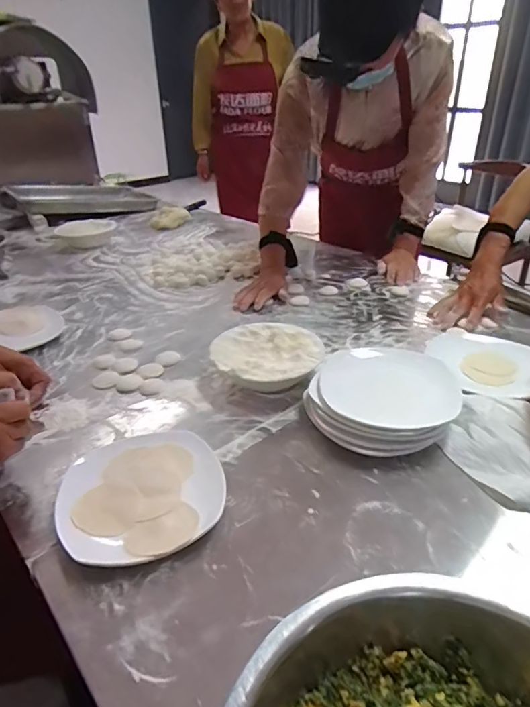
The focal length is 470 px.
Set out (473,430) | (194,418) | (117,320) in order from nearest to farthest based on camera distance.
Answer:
(473,430) < (194,418) < (117,320)

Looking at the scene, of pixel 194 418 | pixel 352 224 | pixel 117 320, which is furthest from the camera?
pixel 352 224

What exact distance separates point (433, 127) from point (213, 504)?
98.4 cm

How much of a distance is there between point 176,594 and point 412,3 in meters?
0.989

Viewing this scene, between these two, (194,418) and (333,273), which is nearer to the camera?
(194,418)

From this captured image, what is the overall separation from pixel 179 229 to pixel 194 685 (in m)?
1.395

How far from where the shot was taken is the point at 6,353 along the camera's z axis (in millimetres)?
659

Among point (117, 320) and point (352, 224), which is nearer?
point (117, 320)

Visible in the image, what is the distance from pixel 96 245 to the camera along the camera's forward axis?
1347 millimetres

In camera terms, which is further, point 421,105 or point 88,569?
point 421,105

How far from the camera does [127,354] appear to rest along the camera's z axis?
32.47 inches

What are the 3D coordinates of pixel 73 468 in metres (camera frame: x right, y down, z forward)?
(-0.236, 0.142, 0.575)

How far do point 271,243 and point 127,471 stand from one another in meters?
0.694

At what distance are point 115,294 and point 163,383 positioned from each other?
1.384ft

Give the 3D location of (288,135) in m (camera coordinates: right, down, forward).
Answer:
(0.056, -0.526, 1.125)

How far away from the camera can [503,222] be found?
3.217ft

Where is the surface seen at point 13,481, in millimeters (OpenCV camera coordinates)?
(-307, 156, 569)

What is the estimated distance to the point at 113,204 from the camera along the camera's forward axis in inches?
68.87

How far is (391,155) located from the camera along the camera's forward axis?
1197 millimetres

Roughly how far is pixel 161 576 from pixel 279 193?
2.880 ft

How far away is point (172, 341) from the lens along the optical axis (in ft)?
2.905

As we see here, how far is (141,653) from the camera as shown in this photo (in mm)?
396

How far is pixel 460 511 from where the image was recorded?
0.520 metres
